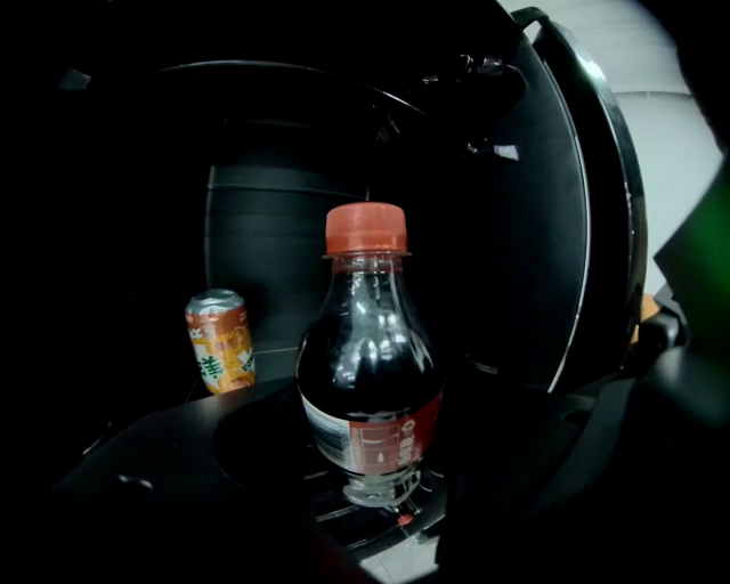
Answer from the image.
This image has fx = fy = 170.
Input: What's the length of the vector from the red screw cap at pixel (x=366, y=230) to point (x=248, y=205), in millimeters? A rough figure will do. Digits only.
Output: 274
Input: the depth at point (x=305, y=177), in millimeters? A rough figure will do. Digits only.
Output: 265
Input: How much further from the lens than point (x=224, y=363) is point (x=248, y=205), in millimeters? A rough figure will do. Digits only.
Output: 99
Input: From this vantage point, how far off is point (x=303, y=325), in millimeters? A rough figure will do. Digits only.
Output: 313
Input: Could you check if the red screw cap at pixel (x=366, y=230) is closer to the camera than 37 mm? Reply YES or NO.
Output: NO
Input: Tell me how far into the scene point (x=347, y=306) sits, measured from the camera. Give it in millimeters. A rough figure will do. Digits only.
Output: 83
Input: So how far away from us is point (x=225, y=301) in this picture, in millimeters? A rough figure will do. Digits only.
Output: 147
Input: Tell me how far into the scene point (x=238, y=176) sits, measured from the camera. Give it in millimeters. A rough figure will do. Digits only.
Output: 214
